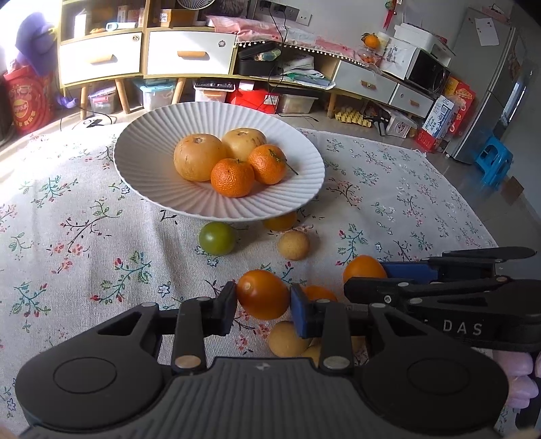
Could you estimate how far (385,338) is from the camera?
66 millimetres

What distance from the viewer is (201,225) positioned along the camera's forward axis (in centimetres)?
19.9

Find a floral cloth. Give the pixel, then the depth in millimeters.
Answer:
(84, 236), 162 millimeters

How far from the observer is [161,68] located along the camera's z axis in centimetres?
79.2

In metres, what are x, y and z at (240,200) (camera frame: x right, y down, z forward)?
(-0.018, -0.025, 0.206)

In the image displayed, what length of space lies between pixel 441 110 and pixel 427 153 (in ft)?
1.143

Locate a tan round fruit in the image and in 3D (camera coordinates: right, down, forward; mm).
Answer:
(293, 245), at (23, 11, 191)

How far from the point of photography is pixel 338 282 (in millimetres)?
197

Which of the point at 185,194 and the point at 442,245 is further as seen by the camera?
the point at 442,245

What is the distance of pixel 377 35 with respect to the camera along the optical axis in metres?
1.069

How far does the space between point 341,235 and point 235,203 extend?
0.104m

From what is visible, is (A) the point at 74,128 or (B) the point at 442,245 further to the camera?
(A) the point at 74,128

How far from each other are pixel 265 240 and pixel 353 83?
1274 millimetres

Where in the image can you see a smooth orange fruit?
(263, 294)

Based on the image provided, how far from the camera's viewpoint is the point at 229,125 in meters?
0.283

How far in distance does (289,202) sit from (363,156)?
240mm

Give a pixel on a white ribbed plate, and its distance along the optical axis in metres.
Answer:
(142, 176), 0.185 metres

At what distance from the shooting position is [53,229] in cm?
15.8

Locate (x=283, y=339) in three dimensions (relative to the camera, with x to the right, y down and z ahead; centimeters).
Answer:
(1.2, 6.4, 13.8)

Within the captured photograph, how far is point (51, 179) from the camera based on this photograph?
0.190m

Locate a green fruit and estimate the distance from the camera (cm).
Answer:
(217, 238), 17.6 cm

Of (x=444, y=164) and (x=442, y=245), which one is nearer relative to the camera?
(x=442, y=245)
